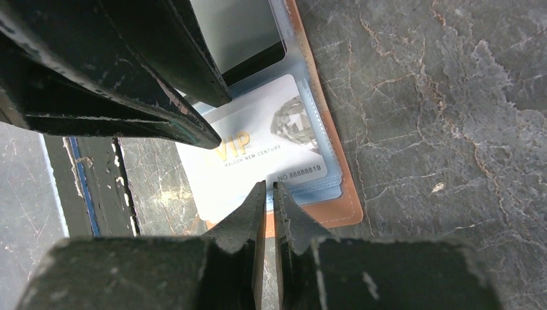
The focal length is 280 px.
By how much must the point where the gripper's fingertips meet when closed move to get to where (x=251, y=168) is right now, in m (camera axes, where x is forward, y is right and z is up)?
(0.006, -0.010, 0.010)

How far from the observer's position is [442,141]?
0.118 meters

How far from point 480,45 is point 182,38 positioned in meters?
0.116

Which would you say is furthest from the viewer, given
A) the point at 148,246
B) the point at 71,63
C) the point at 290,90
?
the point at 290,90

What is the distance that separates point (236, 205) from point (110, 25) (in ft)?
0.375

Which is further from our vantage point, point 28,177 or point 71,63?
point 28,177

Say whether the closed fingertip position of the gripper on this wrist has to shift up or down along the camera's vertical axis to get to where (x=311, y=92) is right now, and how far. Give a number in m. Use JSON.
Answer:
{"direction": "up", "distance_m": 0.049}

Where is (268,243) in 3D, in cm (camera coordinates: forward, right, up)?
(8.8, -0.1, -2.8)

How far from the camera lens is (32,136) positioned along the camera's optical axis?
0.301 m

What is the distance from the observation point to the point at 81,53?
0.063 m

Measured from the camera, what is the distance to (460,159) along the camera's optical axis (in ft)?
0.381

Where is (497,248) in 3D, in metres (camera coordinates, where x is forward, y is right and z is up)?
(0.115, 0.094, -0.038)

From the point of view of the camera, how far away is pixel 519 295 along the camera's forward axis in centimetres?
11.4

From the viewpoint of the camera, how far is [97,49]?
0.225 ft

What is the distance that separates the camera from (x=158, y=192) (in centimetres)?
21.7

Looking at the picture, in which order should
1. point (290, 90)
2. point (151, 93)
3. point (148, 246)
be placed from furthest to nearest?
point (290, 90), point (151, 93), point (148, 246)

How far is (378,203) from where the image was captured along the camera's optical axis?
0.136 metres

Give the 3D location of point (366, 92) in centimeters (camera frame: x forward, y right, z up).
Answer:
(13.0, 4.4, 3.0)

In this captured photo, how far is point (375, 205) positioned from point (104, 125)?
0.132 meters

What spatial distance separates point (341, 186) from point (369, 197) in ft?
0.047

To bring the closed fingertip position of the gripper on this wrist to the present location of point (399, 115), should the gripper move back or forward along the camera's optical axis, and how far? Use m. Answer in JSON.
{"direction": "back", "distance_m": 0.024}

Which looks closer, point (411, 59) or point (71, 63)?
point (71, 63)

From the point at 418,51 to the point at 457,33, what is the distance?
1.5 cm

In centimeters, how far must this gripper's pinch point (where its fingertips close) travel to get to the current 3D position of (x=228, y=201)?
3.1

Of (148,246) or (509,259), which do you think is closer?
(148,246)

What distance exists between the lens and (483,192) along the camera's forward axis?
114 mm

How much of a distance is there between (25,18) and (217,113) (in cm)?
11.4
